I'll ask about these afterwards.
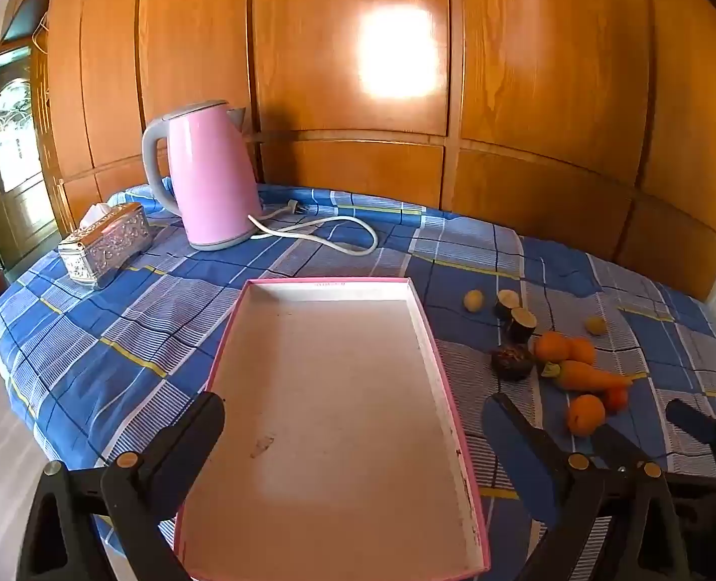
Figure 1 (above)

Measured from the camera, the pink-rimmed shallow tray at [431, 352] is 26.2 cm away.
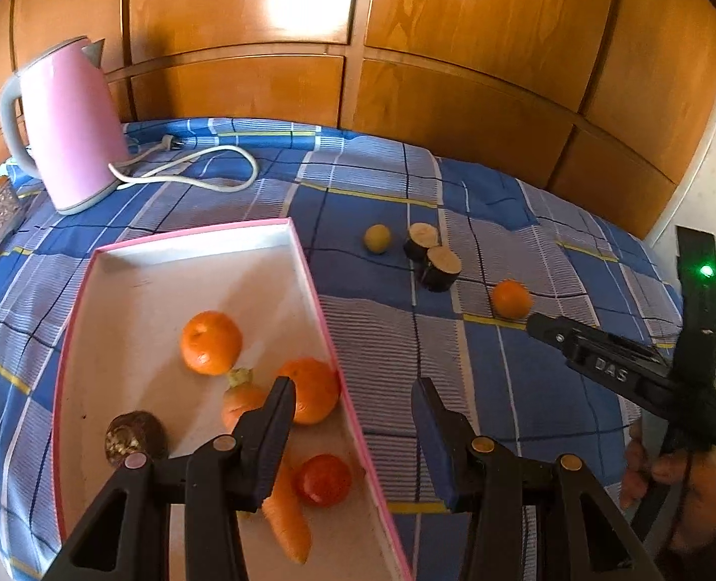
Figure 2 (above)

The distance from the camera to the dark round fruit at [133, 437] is 12.2 cm.
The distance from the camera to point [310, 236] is 28.8 cm.
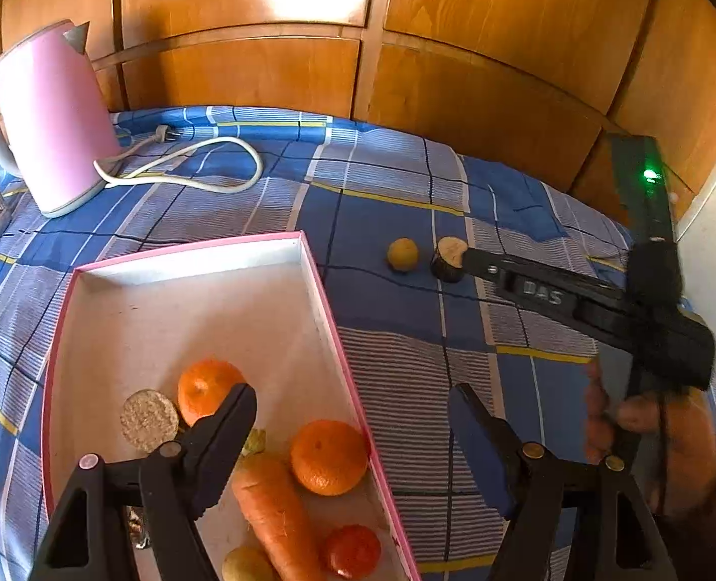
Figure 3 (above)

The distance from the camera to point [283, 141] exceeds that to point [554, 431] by 18.0 cm.
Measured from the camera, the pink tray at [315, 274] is 19.4 cm away.
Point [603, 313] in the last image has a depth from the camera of 9.6 cm.
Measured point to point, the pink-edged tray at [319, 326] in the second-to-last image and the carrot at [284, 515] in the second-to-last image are 11.5 cm apart.
